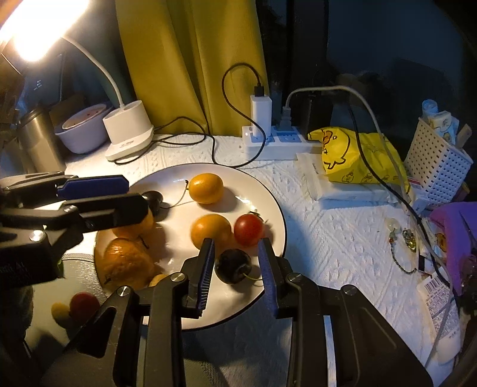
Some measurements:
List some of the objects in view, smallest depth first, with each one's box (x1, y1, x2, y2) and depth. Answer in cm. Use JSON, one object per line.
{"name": "small orange fruit", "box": [191, 214, 231, 249], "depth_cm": 14.2}
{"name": "red cherry tomato", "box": [234, 213, 264, 247], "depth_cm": 14.6}
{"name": "white plate", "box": [95, 163, 286, 330], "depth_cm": 16.1}
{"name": "yellow plastic bag", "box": [308, 127, 408, 190], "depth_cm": 17.7}
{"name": "small orange fruit", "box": [188, 173, 224, 205], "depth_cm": 17.8}
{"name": "white power strip", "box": [242, 126, 322, 160], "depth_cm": 24.8}

